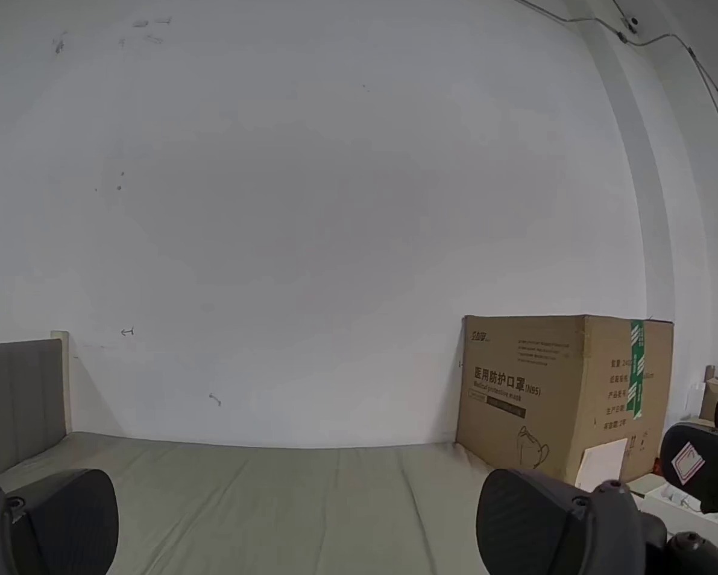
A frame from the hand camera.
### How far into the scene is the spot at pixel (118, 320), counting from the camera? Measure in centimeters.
Approximately 99.8cm

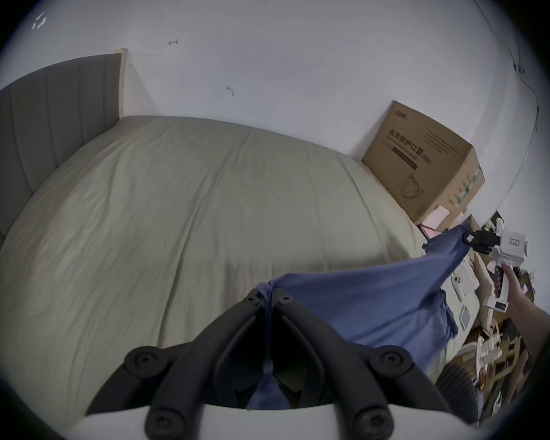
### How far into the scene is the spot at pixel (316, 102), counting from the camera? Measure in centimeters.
Approximately 77.9cm

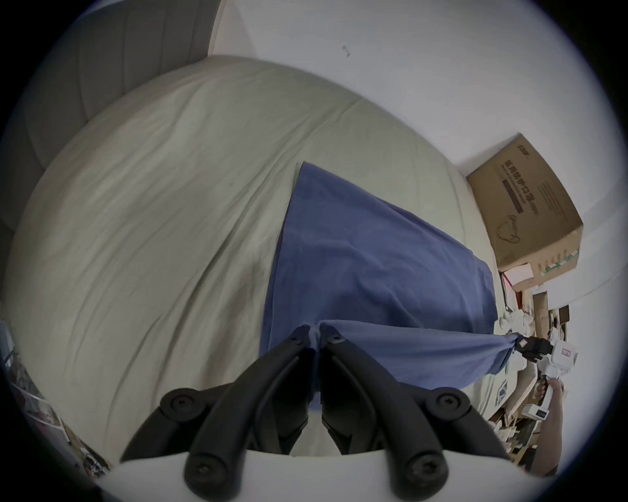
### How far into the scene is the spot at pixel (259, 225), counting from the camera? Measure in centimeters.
Approximately 20.4cm

